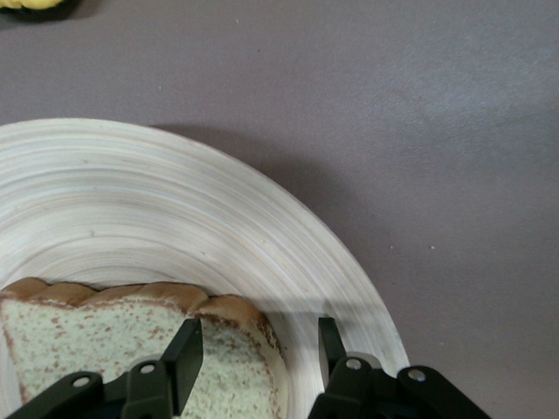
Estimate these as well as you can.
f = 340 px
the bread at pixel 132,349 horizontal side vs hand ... left
